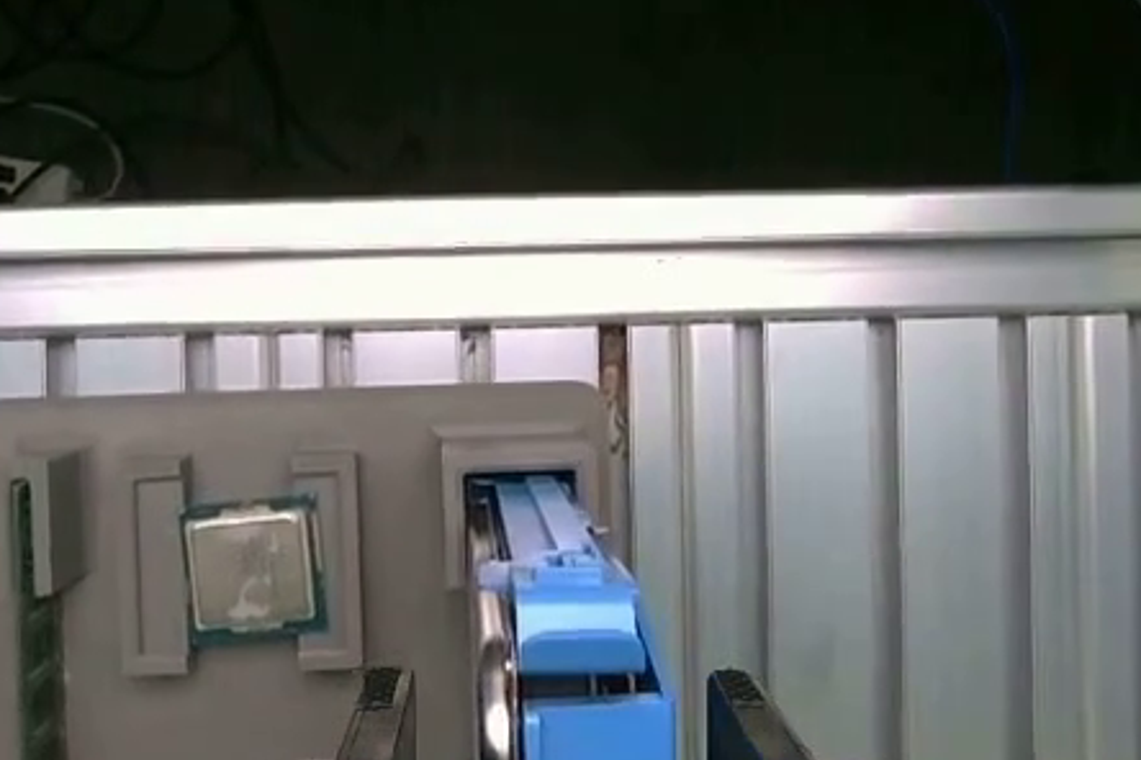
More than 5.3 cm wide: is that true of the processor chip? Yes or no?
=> no
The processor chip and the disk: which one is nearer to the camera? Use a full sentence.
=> Between the processor chip and the disk, the one closer to the camera is the disk.
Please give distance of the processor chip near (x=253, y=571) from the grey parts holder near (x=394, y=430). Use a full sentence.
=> Between the processor chip and the grey parts holder, the distance is 5.4 cm.
